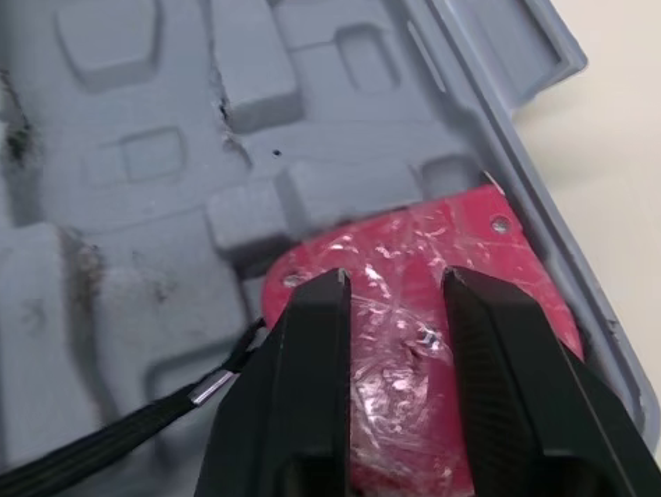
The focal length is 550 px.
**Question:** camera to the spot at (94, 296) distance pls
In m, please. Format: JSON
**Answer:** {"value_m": 0.118}

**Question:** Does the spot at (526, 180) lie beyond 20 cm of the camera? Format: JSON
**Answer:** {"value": false}

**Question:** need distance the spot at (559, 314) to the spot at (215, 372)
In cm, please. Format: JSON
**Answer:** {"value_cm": 6.8}

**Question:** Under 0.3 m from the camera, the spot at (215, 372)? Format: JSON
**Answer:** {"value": true}

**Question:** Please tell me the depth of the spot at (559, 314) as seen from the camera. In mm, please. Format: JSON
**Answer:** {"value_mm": 103}

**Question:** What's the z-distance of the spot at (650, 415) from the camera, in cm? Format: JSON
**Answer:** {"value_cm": 9.9}

